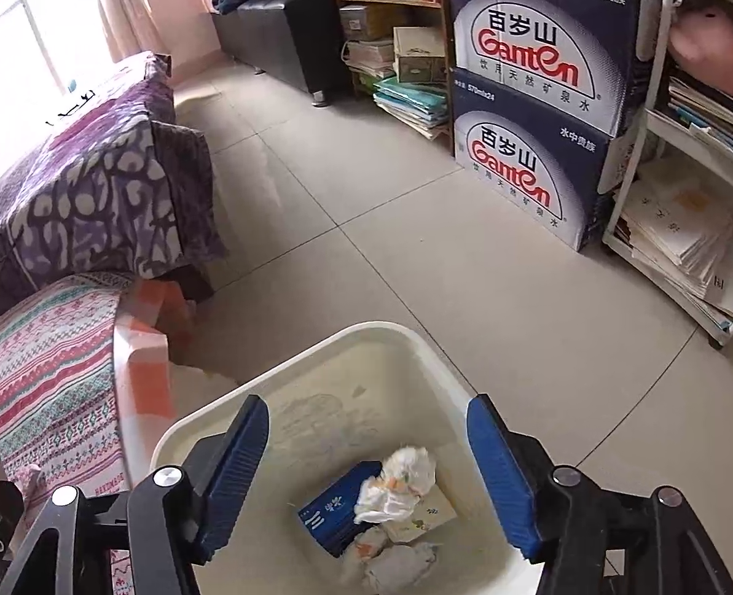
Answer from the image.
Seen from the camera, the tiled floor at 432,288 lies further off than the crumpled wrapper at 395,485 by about 0.262 meters.
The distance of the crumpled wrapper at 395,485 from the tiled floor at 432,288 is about 0.343 meters.
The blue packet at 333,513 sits 0.368 meters from the camera.
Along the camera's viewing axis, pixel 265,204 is 0.832 meters out.
